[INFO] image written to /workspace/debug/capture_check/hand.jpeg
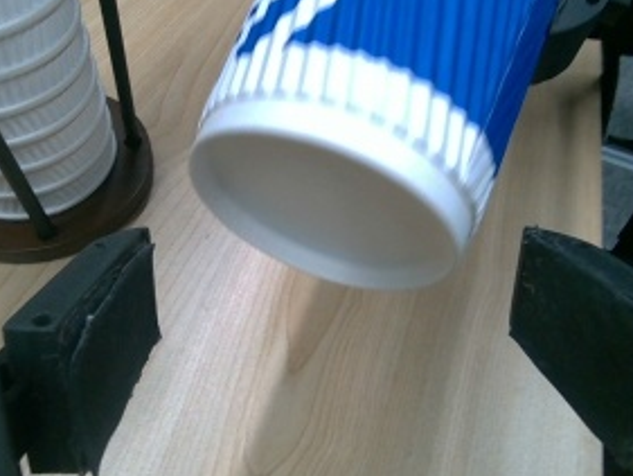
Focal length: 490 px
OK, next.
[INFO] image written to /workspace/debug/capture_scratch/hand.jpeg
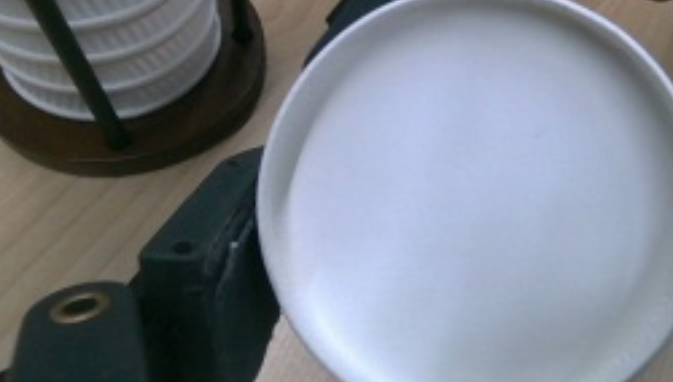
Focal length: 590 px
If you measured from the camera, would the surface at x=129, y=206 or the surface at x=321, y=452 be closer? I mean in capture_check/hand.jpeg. The surface at x=321, y=452.
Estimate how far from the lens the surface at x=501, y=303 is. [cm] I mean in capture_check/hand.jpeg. About 23.8 centimeters.
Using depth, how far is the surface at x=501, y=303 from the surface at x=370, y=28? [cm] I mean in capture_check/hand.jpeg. About 18.5 centimeters.
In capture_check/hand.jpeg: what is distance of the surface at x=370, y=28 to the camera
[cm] About 8.4 centimeters.
